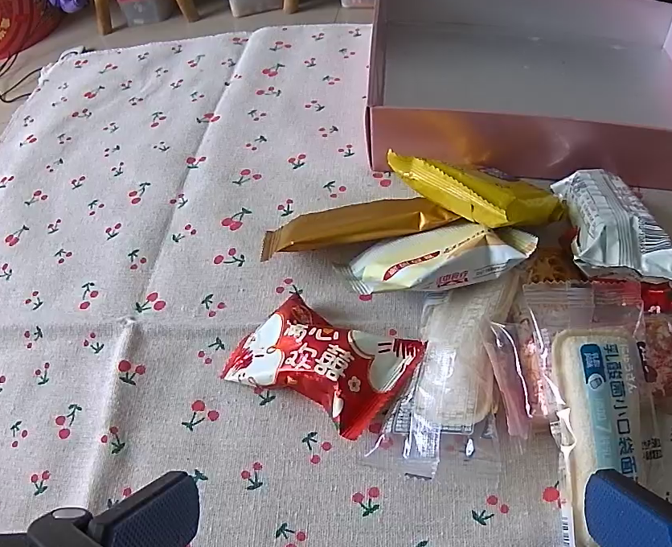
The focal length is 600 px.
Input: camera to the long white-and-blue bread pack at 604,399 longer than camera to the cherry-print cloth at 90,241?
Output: No
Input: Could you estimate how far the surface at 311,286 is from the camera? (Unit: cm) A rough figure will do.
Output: Roughly 29 centimeters
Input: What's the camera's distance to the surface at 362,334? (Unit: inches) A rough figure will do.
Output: Roughly 10 inches
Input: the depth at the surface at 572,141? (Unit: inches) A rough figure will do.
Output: Roughly 12 inches
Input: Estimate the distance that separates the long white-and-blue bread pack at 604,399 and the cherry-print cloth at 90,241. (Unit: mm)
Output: Roughly 283 millimeters
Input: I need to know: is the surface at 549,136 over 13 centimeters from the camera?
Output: Yes
